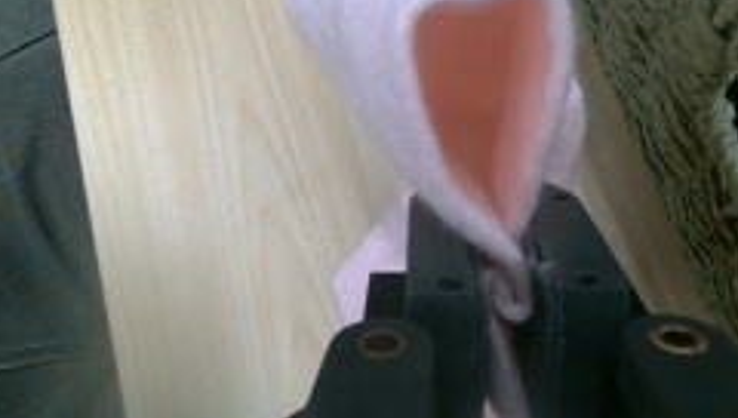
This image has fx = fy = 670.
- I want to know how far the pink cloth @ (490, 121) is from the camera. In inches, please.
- 4.3 in
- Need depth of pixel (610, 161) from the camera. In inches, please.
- 8.1 in
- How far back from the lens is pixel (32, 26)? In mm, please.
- 1199 mm
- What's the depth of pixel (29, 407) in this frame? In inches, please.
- 14.0 in
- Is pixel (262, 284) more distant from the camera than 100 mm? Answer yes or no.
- Yes
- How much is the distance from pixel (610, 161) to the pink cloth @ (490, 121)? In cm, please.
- 11.1 cm
